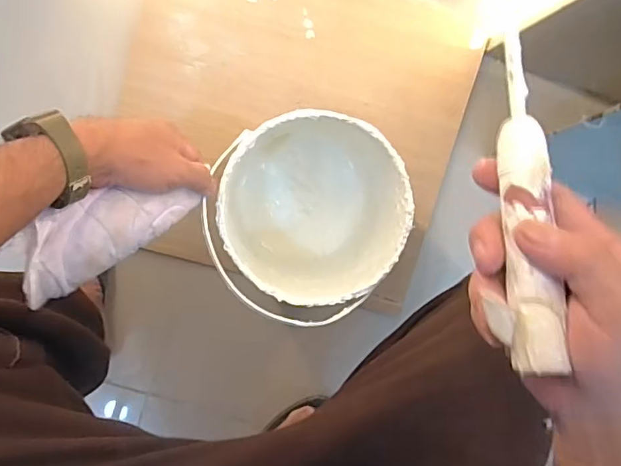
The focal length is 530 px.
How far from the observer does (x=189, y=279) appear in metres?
0.664

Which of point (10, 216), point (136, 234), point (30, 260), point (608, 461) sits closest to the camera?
point (608, 461)

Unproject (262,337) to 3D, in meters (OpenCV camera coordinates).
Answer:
(-0.061, 0.130, 0.657)

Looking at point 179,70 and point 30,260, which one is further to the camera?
point 179,70

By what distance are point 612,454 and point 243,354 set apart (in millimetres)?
466

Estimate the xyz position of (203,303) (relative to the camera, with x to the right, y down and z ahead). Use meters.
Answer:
(-0.137, 0.090, 0.665)

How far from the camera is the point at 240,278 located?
47.2 cm

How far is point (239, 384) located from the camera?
0.664 metres

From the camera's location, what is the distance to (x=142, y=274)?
671 mm

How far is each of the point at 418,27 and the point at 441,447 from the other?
0.485 m

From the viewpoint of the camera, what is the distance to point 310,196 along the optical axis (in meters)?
0.653

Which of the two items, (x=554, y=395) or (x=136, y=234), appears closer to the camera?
(x=554, y=395)

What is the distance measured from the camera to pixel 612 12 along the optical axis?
505 mm

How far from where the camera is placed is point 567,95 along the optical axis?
0.724 m

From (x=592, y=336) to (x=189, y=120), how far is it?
0.531m

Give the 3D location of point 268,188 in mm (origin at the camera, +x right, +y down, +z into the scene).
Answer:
(-52, -54, 643)

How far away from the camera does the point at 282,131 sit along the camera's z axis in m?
0.631

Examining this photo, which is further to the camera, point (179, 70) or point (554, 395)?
point (179, 70)

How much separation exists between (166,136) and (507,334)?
0.278 metres

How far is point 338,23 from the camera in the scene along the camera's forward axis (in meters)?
0.655

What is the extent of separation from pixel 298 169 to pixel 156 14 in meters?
0.249

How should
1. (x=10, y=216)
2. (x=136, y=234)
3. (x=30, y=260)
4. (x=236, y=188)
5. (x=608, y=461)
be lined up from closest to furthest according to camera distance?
(x=608, y=461), (x=10, y=216), (x=30, y=260), (x=136, y=234), (x=236, y=188)

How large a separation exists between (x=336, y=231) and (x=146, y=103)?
11.07 inches
